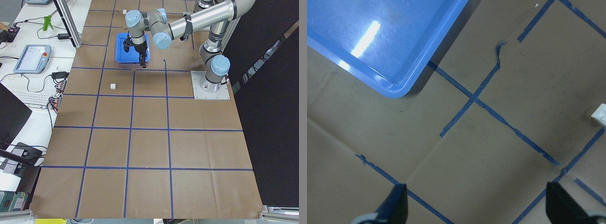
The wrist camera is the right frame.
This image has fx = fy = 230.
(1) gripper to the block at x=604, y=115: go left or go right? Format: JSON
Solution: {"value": "right"}
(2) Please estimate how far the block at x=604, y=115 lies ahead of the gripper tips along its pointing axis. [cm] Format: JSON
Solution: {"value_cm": 26.1}
